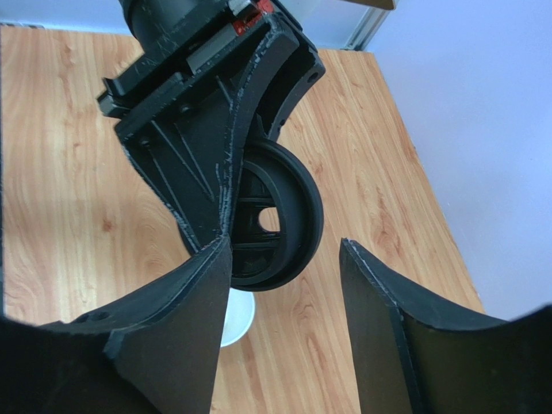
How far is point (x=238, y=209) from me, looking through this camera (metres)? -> 0.199 meters
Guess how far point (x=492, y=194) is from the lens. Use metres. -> 0.612 meters
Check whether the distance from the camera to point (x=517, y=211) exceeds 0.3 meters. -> yes
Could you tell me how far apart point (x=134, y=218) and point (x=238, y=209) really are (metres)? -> 0.366 meters
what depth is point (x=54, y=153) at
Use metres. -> 0.520 meters
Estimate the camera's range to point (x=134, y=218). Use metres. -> 0.519 meters
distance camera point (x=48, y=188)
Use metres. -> 0.499 meters
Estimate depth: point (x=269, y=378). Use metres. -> 0.491 meters
